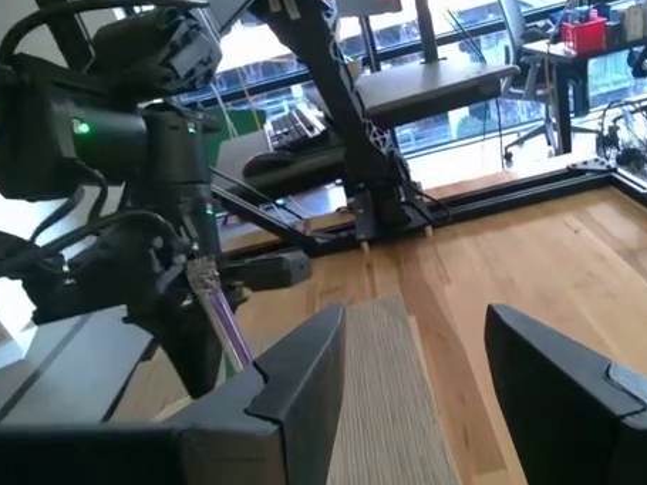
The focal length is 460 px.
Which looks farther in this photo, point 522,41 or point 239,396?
point 522,41

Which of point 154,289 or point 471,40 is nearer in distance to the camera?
point 154,289

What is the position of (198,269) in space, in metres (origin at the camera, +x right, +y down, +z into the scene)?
(-0.065, 0.014, 0.253)

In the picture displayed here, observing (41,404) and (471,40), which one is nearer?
(41,404)

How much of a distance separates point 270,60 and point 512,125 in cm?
186.5

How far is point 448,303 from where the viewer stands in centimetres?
56.2

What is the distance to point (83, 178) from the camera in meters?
0.281

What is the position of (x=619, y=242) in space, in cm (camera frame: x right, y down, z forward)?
(39.1, 0.0, 56.3)

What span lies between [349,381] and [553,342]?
0.437 metres

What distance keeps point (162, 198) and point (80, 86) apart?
7.9 centimetres

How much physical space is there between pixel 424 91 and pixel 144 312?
95.7cm

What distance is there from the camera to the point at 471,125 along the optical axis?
132.63 inches

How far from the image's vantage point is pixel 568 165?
78.2cm

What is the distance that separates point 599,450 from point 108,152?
0.298 m

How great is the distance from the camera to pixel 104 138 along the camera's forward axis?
0.942 feet

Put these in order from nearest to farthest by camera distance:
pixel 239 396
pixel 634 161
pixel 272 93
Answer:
pixel 239 396, pixel 634 161, pixel 272 93

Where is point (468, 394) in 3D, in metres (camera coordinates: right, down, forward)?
(0.139, 0.146, 0.425)

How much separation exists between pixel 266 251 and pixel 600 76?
10.836ft

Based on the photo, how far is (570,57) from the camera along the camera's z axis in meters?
2.128

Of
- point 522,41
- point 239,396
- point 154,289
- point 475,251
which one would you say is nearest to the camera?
point 239,396

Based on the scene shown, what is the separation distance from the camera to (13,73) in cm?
25.6

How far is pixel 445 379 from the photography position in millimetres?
453

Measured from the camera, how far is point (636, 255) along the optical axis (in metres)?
0.532
